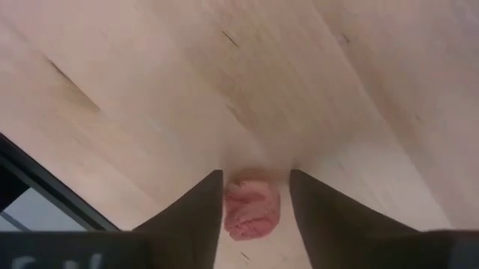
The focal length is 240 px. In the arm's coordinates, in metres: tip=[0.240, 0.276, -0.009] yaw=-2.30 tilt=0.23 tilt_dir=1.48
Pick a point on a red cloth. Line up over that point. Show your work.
Red cloth: at (251, 193)
Going straight down, the gripper lands at: (261, 177)
Offset right in the image ≈ -0.003 m
Offset up in the image ≈ -0.003 m
Image right, in the arm's axes = (cos(yaw), sin(yaw)) = (cos(-2.30), sin(-2.30)) = (-0.666, -0.746)
Image up, in the arm's axes = (-sin(yaw), cos(yaw)) = (0.746, -0.666)
Move = offset right × image right + offset up × image up = -0.003 × (-0.666, -0.746) + (-0.003) × (0.746, -0.666) = (0.000, 0.004) m
Goal = tip + move = (0.240, 0.276) + (0.000, 0.004) = (0.240, 0.280) m
Length of the move = √(0.000² + 0.004²) = 0.004 m
Lined up before moving (within 0.02 m)? 0.004 < 0.02, so yes
